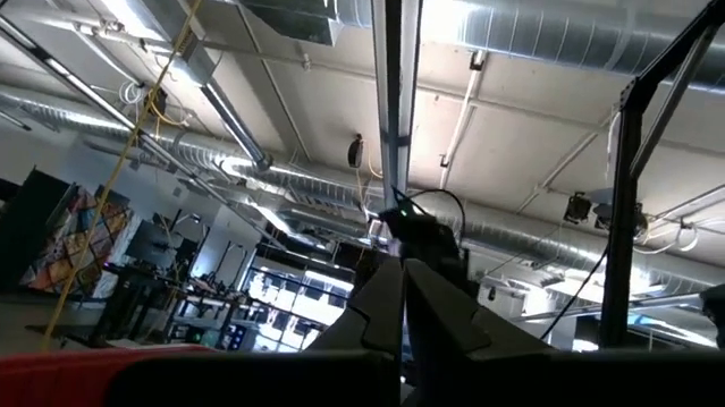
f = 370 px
Work out how far the point at (x=291, y=53) is from the camera's viewpoint. [m]
2.99 m
Quick one: depth of the point at (x=537, y=81), in m?
2.41 m
Distance from the point at (x=291, y=53) to the point at (x=247, y=101), in m?
1.07 m
distance from camera to the point at (x=520, y=174), in m?
3.38 m
In this picture, how far from the camera is the point at (x=561, y=211), in m?
3.70 m
What distance separates the point at (x=247, y=101) from the camera, in m?
3.85 m
How far into the scene is the point at (x=430, y=145), counting from the camera, in m?
3.44 m
